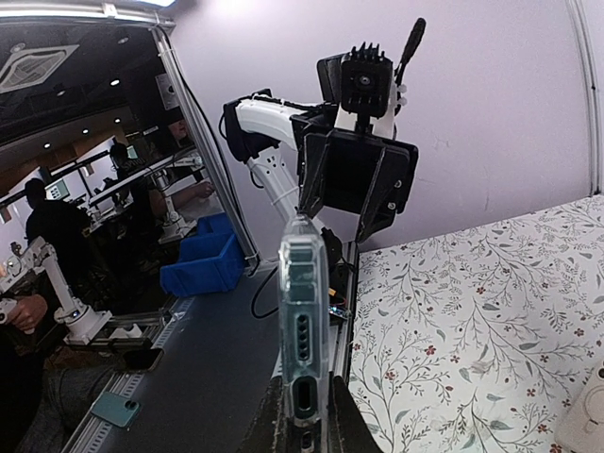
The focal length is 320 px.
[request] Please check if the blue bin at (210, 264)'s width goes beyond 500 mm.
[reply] No
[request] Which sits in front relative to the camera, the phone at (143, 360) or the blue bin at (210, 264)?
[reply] The closer one is the phone.
